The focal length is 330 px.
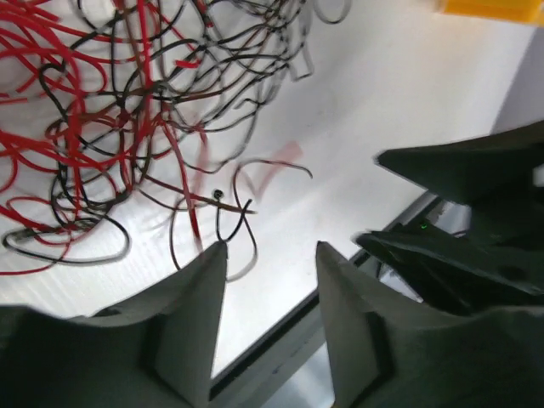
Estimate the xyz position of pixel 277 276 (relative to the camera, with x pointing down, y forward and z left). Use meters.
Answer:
(0.065, 0.320, -0.003)

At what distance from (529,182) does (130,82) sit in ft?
0.758

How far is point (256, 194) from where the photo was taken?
0.238 m

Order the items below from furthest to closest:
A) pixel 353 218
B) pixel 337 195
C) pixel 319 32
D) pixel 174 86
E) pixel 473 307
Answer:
pixel 353 218 > pixel 337 195 > pixel 319 32 > pixel 473 307 > pixel 174 86

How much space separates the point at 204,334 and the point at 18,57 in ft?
0.370

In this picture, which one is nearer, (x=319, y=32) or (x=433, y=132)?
(x=319, y=32)

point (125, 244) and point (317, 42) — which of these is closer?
point (125, 244)

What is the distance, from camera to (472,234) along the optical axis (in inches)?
8.76

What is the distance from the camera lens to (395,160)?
0.755 feet

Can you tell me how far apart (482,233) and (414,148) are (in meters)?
0.071

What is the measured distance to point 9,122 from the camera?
12.1cm

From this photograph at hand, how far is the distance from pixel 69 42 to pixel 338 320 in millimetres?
135

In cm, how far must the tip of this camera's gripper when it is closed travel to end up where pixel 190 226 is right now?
7.8

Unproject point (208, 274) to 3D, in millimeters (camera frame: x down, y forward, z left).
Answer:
(21, 105, 21)

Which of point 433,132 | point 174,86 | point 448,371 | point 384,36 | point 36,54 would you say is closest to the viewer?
point 448,371

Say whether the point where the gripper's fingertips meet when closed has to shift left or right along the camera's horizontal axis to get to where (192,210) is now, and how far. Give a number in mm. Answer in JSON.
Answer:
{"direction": "left", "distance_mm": 48}

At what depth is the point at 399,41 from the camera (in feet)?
0.889

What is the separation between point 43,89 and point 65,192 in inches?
1.73

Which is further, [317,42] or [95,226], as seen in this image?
[317,42]

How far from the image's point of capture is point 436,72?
0.346 metres

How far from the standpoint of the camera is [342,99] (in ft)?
0.841

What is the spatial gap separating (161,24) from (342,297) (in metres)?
0.132

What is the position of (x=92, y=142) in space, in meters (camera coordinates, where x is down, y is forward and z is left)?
(-0.029, 0.144, 0.079)

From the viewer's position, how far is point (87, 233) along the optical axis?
0.163 metres

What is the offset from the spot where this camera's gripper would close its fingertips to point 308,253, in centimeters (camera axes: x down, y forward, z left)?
(2.8, 19.3, -3.6)

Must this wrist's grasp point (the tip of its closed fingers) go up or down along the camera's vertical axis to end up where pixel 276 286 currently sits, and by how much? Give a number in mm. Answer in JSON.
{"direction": "down", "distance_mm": 59}

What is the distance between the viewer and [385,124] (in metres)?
0.324
